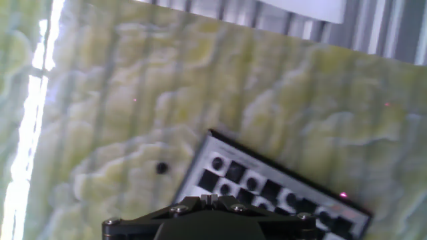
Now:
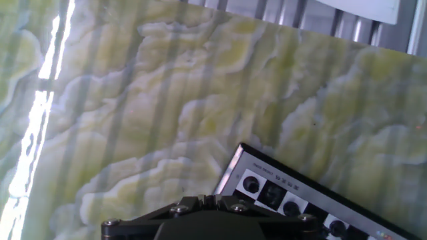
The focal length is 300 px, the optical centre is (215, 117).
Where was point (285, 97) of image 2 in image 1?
[246, 88]
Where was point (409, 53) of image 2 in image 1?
[354, 49]
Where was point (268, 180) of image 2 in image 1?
[233, 160]
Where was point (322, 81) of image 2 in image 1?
[278, 75]
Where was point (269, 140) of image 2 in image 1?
[233, 126]
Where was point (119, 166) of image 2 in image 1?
[105, 149]
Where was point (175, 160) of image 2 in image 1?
[153, 144]
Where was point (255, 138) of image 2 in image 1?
[221, 124]
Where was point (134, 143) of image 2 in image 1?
[117, 129]
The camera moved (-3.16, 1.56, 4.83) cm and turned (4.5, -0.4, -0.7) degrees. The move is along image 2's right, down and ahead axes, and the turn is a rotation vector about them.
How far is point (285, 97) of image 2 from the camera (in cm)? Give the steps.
Same point in image 1: (246, 88)
Lens distortion: small
With the camera's turn undone = (246, 88) rotated by (-4.5, 0.4, 0.7) degrees = (248, 112)
Shift in x = 248 − 285 = -37 px
Pixels from centre = 248 − 215 = 33 px
Depth = (focal length × move right − pixels from centre × move ahead) / shift = (300 × (-3.16) − 33 × 4.83) / (-37) = (-948 − 159.39) / (-37) = -1107.39 / (-37) = 29.9 cm
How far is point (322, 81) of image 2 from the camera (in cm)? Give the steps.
Same point in image 1: (278, 75)
Lens distortion: small
With the camera's turn undone = (278, 75) rotated by (-4.5, 0.4, 0.7) degrees = (280, 100)
Shift in x = 280 − 322 = -42 px
Pixels from centre = 280 − 215 = 65 px
Depth = (focal length × move right − pixels from centre × move ahead) / shift = (300 × (-3.16) − 65 × 4.83) / (-42) = (-948 − 313.95) / (-42) = -1261.95 / (-42) = 30.0 cm
